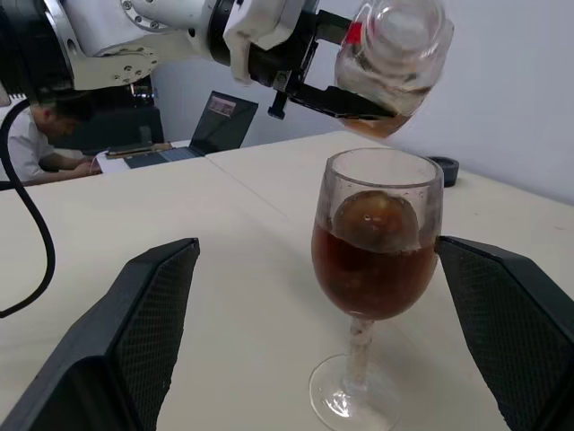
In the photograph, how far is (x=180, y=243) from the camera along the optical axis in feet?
0.311

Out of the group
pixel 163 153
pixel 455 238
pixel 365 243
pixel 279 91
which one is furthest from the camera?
pixel 163 153

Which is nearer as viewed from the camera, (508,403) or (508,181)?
(508,403)

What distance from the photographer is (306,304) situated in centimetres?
34.7

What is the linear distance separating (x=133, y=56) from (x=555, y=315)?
27.0 centimetres

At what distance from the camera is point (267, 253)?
427 mm

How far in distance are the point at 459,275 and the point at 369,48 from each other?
5.60 inches

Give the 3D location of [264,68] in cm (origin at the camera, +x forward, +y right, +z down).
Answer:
(23.1, -1.2, -9.7)

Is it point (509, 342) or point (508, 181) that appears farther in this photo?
point (508, 181)

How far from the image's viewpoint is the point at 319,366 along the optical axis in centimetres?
28.1

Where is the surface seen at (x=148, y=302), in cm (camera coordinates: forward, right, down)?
(6.8, -2.6, 1.6)

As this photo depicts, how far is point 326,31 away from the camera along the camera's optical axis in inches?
9.19

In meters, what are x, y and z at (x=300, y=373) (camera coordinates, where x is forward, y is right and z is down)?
(0.275, 0.015, 0.122)

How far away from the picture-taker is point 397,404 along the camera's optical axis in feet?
0.830

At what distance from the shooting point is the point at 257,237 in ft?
1.513

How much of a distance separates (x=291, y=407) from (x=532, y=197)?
21.25 inches

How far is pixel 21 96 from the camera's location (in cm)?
23.1

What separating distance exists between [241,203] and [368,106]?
0.352 m

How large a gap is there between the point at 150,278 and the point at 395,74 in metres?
0.175

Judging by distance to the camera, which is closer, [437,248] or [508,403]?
[508,403]

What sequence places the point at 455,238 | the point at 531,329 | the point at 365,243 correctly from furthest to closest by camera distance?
1. the point at 365,243
2. the point at 455,238
3. the point at 531,329

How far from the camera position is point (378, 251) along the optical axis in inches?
6.53
